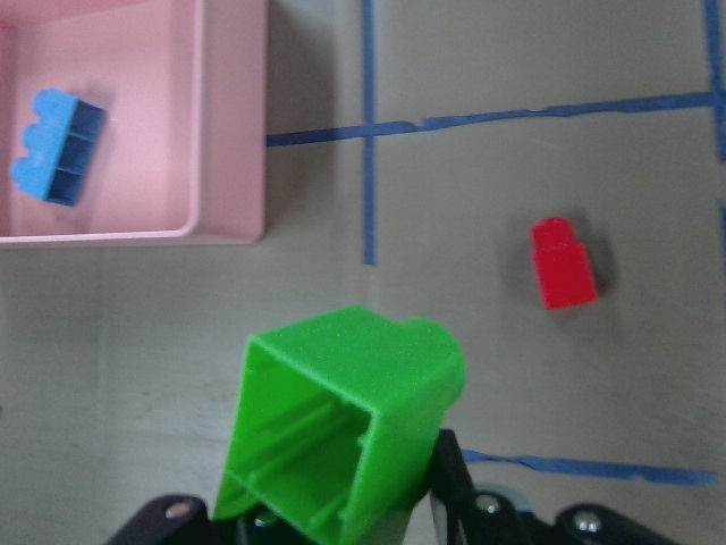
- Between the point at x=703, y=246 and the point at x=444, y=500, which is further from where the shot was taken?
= point at x=703, y=246
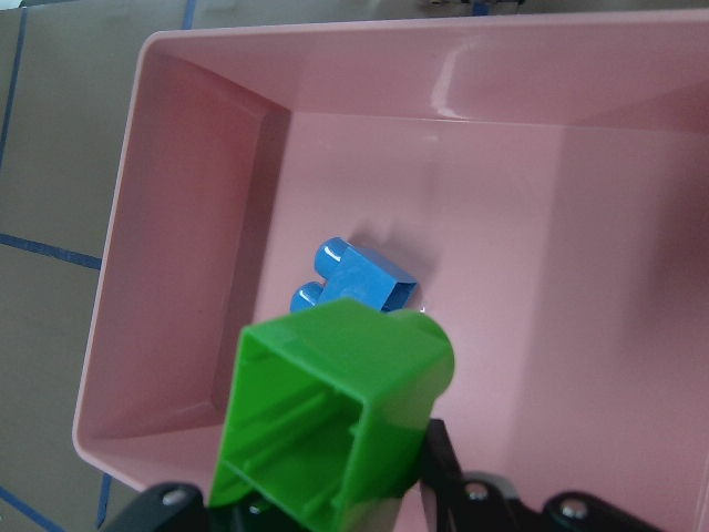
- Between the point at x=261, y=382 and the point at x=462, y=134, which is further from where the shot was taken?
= point at x=462, y=134
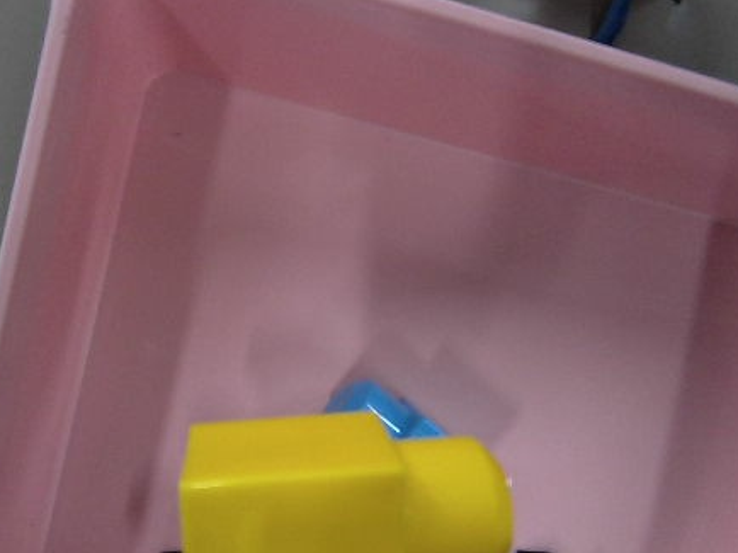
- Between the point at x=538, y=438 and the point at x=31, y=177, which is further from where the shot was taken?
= point at x=538, y=438
